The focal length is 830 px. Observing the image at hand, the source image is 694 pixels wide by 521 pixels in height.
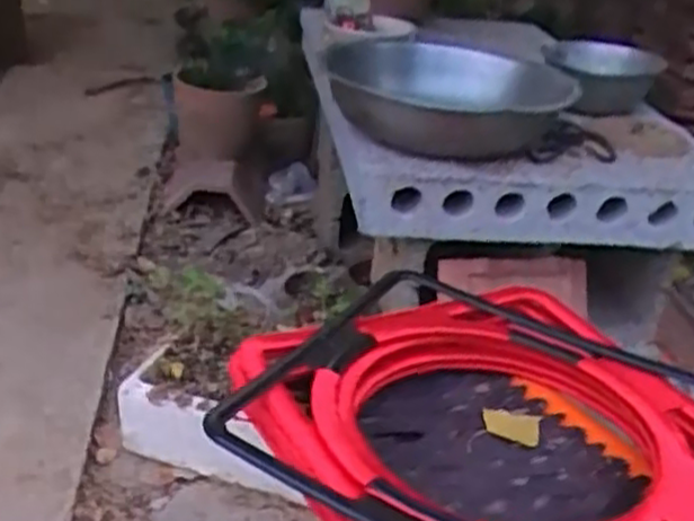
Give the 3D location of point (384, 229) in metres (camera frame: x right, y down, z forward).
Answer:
(0.044, -0.036, 0.965)

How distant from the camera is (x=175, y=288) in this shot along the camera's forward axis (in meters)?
1.377

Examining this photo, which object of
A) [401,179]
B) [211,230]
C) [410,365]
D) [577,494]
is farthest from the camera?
[211,230]

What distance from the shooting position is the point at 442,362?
74.7cm

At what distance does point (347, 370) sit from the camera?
0.657 metres

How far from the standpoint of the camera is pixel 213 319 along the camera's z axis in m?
1.215

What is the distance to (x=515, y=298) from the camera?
0.827 meters

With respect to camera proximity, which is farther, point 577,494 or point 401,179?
point 401,179

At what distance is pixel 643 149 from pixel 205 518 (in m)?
0.752

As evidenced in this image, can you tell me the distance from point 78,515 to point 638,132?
894 mm

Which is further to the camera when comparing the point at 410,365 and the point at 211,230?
the point at 211,230

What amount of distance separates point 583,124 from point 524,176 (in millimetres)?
211

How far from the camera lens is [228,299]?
48.32 inches

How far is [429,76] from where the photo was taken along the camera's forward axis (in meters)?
1.123

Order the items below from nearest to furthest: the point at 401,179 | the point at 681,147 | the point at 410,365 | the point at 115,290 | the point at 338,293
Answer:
the point at 410,365 < the point at 401,179 < the point at 681,147 < the point at 338,293 < the point at 115,290

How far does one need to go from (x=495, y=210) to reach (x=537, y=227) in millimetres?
67

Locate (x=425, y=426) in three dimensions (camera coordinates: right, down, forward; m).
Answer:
(0.065, 0.138, 0.694)

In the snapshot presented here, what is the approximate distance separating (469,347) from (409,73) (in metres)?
0.458

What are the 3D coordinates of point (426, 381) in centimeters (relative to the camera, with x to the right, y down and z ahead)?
(7.1, 10.8, 74.3)

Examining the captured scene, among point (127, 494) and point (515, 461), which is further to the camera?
point (127, 494)

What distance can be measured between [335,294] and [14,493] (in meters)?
0.556

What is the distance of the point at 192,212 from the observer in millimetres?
1725

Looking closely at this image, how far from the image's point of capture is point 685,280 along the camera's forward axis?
1742 millimetres
